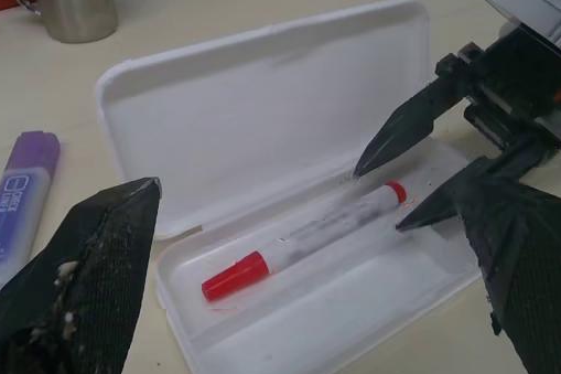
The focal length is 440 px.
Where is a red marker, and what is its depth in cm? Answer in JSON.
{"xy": [288, 249], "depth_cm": 26.1}
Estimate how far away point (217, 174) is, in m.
0.25
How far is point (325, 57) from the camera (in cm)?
26.2
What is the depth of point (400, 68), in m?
0.29
